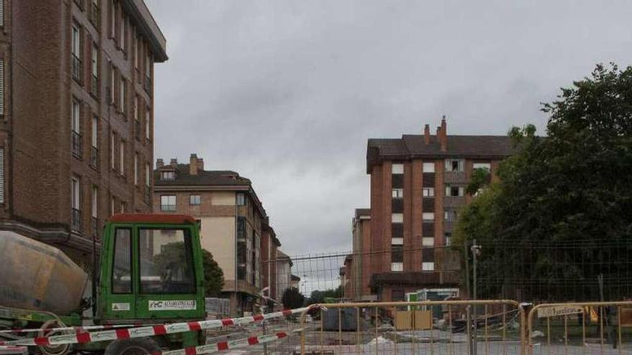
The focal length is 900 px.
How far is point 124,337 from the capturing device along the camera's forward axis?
12.2 m

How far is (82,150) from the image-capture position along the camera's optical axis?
35344mm

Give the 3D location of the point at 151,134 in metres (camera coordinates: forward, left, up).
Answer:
(50.06, 9.14, 2.39)

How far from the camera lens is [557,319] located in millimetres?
13273

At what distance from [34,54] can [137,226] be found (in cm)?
2030

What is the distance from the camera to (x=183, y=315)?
1381 cm

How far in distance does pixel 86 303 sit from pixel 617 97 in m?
24.9

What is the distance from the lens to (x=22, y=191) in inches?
1208

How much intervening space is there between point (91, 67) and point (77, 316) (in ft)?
79.6

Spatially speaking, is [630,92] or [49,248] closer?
[49,248]

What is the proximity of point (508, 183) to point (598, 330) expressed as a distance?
2099 centimetres

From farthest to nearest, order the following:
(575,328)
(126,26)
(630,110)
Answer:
(126,26), (630,110), (575,328)

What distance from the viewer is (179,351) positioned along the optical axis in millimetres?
12773

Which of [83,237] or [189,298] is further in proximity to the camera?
[83,237]

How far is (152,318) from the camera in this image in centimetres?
1368

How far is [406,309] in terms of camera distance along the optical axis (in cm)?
1259

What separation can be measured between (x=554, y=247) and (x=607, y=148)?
5171 mm

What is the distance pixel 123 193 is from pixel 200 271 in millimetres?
29685

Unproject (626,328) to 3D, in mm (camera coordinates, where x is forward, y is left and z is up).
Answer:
(13797, -4746, -2315)

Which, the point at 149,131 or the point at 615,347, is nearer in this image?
the point at 615,347

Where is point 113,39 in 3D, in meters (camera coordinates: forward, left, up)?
(40.41, 9.08, 6.20)

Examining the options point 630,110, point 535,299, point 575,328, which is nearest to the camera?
point 575,328

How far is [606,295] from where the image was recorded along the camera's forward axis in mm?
27203
